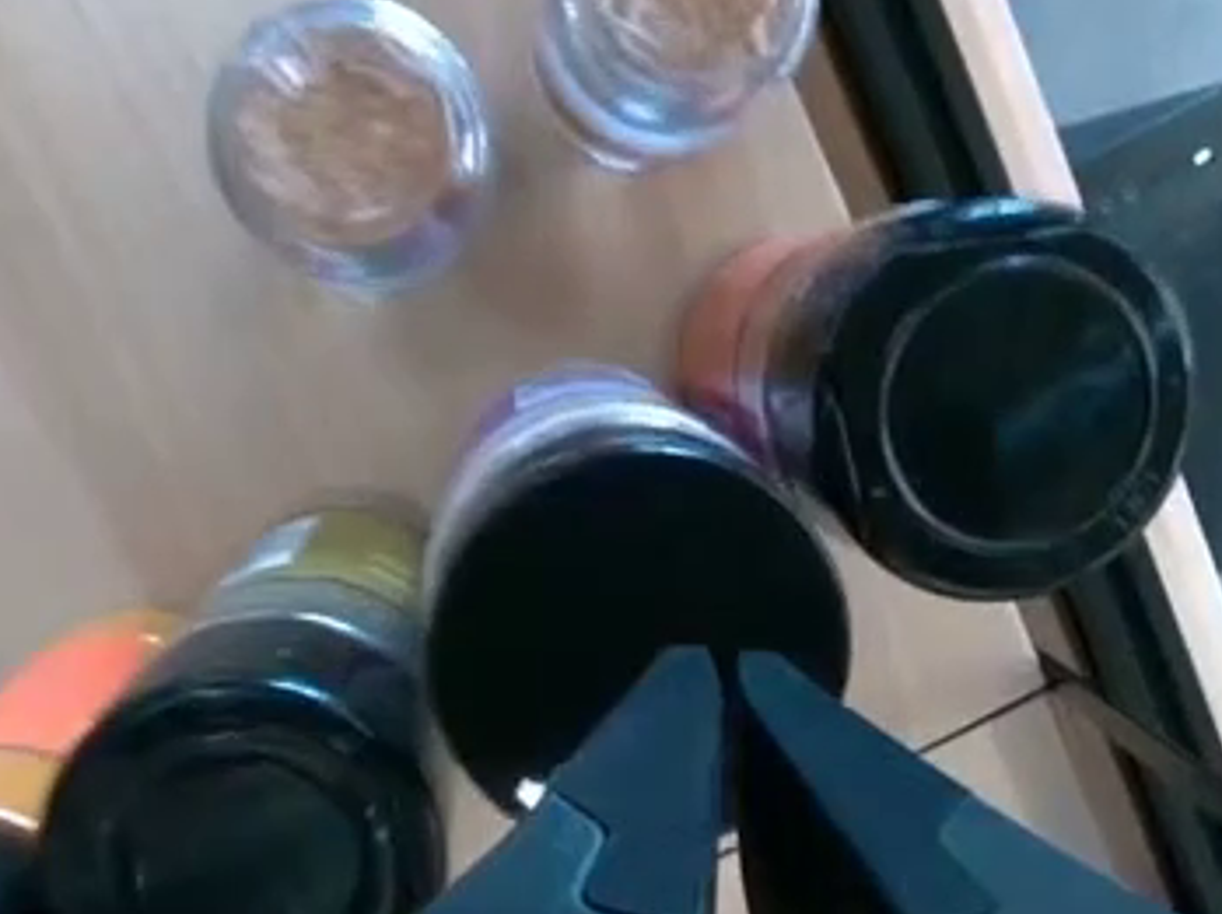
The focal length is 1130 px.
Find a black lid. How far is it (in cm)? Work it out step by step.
Location: (1006, 355)
Edges: (975, 597), (1031, 205)
Size in the image = √((1031 - 975)² + (597 - 205)²) = 396 px
Real size ≈ 4.2 cm
Depth = focal length · real size / size in the image = 1130 · 4.2 / 396 = 12.0 cm
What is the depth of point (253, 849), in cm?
11.7
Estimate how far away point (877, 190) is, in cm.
24.8
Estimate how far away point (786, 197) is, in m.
0.215
